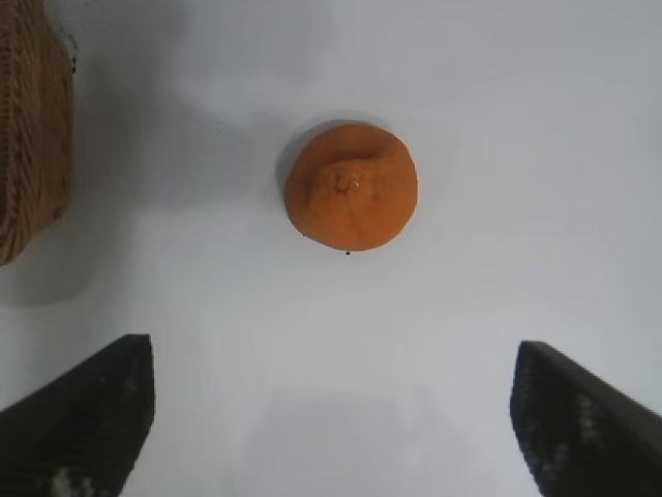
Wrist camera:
Range to the spot at pixel (x=213, y=393)?
1: 5.2cm
2: 10.1cm
3: 37.7cm
4: 19.5cm

3: 37.7cm

Is the separation between the spot at pixel (x=408, y=124) and the camera under 76cm?
1: No
2: Yes

2: Yes

More than 31cm between the camera and the spot at pixel (x=39, y=349)?
1: No
2: Yes

2: Yes

Tell me: the spot at pixel (x=227, y=420) or the spot at pixel (x=542, y=376), which is nearer the camera?
1: the spot at pixel (x=227, y=420)
2: the spot at pixel (x=542, y=376)

2: the spot at pixel (x=542, y=376)

